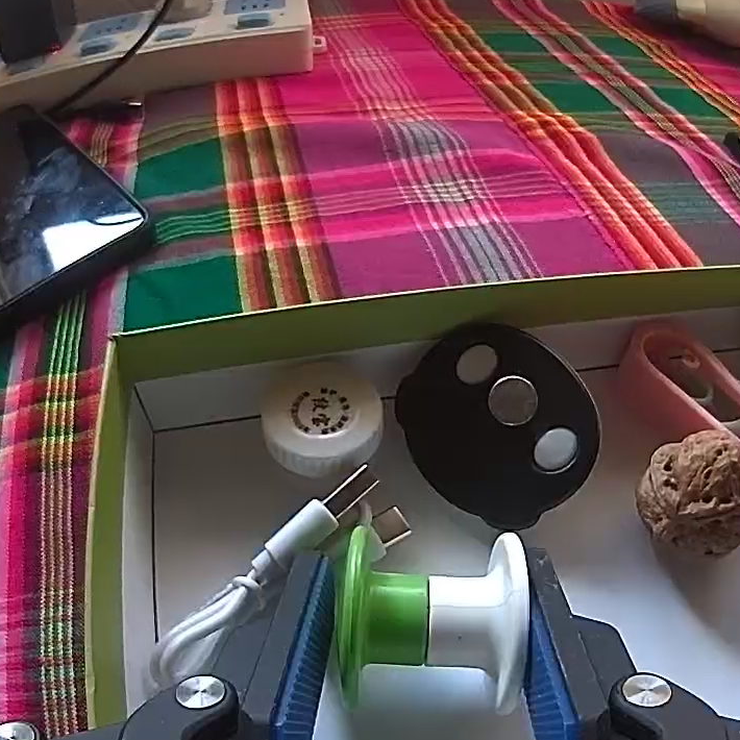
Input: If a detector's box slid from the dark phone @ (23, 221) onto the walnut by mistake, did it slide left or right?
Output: right
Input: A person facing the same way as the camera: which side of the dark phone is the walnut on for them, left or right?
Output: right
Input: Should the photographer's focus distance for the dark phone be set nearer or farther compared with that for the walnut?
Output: farther
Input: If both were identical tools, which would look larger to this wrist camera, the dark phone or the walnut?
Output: the walnut
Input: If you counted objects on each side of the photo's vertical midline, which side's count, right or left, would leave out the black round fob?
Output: left
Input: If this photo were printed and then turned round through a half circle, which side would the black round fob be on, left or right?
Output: left
